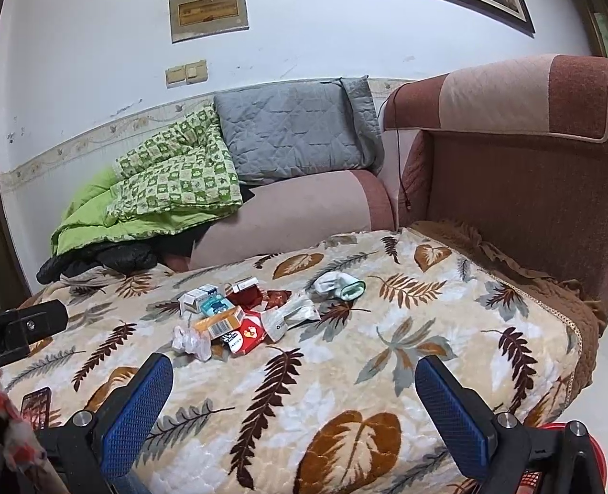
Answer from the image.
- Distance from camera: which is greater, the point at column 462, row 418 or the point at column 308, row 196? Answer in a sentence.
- From the camera's viewpoint, the farther of the point at column 462, row 418 and the point at column 308, row 196 is the point at column 308, row 196.
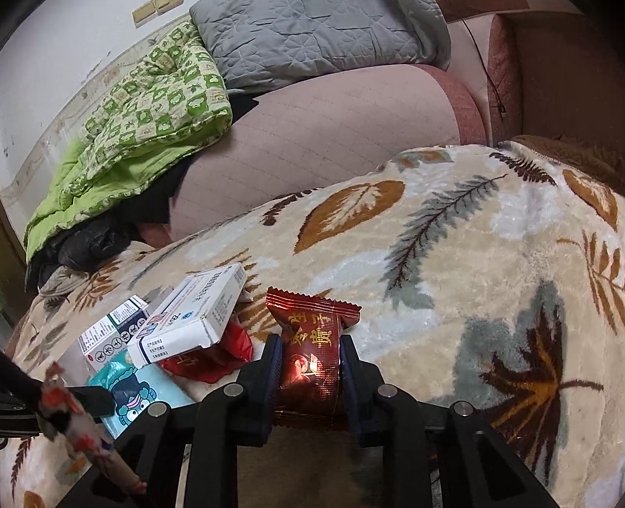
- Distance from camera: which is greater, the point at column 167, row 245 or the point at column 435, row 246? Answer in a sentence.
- From the camera's viewpoint, the farther of the point at column 167, row 245 and the point at column 435, row 246 is the point at column 167, row 245.
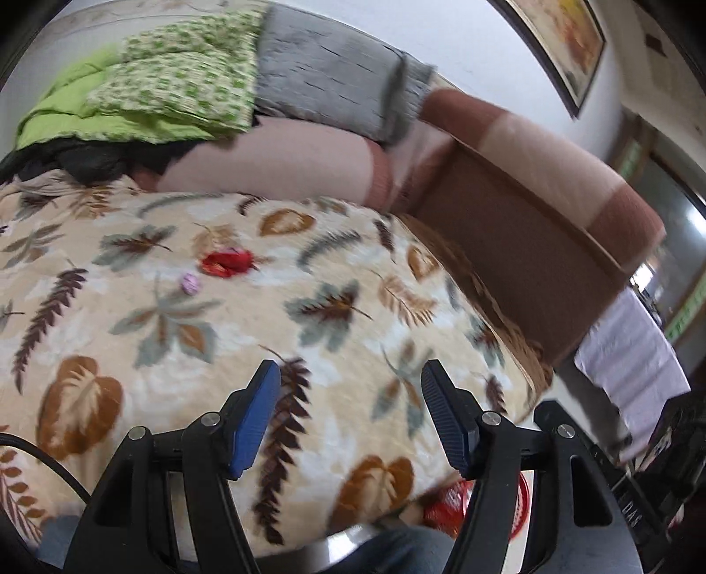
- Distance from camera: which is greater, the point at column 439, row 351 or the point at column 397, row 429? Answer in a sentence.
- From the camera's viewpoint, the farther of the point at column 439, row 351 and the point at column 397, row 429 is the point at column 439, row 351.
